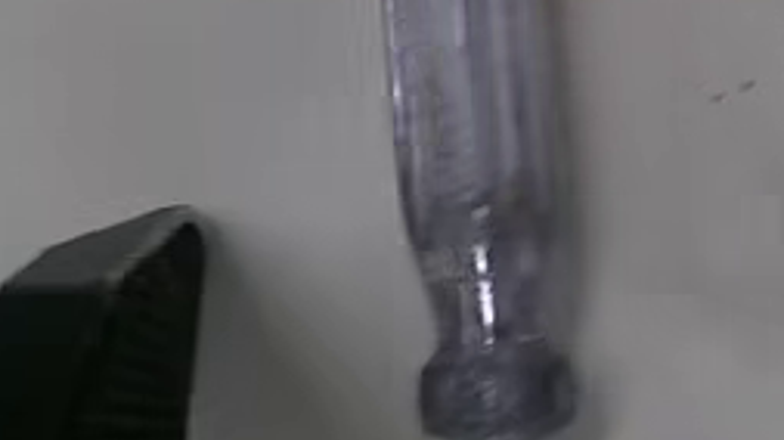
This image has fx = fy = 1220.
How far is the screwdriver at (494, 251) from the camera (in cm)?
10.5
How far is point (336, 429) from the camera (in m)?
0.100
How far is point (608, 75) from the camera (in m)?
0.106
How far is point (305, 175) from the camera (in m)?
0.103
